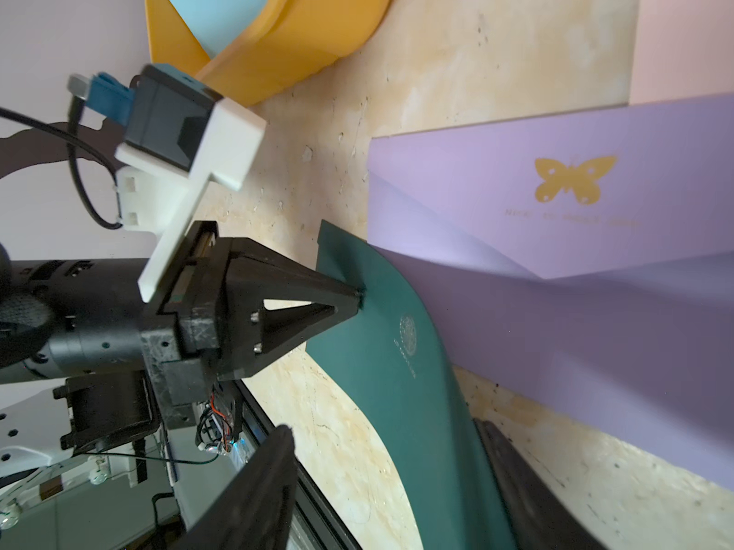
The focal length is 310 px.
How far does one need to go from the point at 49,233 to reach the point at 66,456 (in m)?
0.388

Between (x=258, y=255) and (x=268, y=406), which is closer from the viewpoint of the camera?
(x=258, y=255)

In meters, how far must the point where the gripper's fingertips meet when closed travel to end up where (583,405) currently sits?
0.085

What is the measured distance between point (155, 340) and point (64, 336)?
0.057 meters

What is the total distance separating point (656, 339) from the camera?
0.102m

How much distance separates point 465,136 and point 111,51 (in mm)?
649

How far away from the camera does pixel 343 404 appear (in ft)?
0.792

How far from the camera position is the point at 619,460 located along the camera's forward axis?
11.5 cm

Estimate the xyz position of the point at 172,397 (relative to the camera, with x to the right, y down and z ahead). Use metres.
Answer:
(-0.092, 0.054, 0.154)

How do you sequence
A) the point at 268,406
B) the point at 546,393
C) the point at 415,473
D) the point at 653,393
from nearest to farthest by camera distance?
1. the point at 653,393
2. the point at 546,393
3. the point at 415,473
4. the point at 268,406

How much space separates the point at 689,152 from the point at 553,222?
4.2 centimetres

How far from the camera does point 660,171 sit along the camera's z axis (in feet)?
0.313

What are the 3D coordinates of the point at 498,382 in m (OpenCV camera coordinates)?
(0.063, 0.048, 0.147)

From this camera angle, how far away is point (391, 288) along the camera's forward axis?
0.615 ft

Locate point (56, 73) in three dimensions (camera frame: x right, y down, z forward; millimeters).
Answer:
(-469, -285, 480)

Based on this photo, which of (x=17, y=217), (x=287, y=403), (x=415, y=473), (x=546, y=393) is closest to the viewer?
(x=546, y=393)

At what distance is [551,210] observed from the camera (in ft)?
0.394

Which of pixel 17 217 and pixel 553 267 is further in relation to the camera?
pixel 17 217

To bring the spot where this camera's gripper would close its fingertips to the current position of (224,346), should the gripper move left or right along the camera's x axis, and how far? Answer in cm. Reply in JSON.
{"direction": "left", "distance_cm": 8.3}

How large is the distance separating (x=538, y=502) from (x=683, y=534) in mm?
96

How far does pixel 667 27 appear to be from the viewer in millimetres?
90

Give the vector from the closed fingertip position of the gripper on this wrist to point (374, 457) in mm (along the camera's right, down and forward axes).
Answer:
(0, 72, 125)

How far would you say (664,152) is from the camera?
0.309 feet

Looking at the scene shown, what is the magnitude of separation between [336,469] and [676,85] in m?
0.291

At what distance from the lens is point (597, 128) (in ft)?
0.348

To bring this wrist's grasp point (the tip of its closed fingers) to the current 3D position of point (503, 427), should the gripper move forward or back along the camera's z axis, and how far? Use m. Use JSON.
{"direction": "forward", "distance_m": 0.051}

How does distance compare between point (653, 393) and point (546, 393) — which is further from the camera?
point (546, 393)
